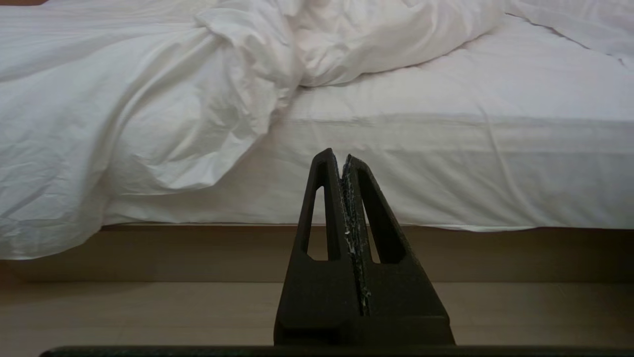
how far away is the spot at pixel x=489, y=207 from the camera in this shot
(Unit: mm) 598
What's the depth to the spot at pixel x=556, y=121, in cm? 51.6
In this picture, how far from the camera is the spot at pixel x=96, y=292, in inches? 33.7
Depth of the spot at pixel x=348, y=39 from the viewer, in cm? 52.2
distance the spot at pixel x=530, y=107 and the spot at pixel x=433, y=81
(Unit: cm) 16.3
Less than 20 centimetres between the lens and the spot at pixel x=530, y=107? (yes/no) No.
